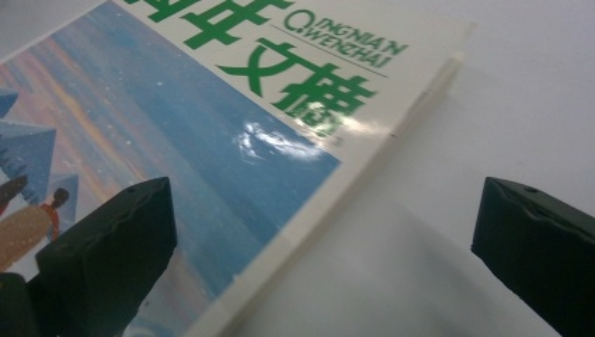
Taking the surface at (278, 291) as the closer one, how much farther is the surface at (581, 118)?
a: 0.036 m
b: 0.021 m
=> b
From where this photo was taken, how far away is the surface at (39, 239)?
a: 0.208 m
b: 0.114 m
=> b
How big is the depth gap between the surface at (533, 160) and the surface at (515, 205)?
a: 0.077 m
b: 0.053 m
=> b
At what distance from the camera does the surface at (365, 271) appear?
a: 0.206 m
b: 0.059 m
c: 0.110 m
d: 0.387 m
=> c
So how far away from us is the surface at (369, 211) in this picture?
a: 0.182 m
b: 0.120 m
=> b
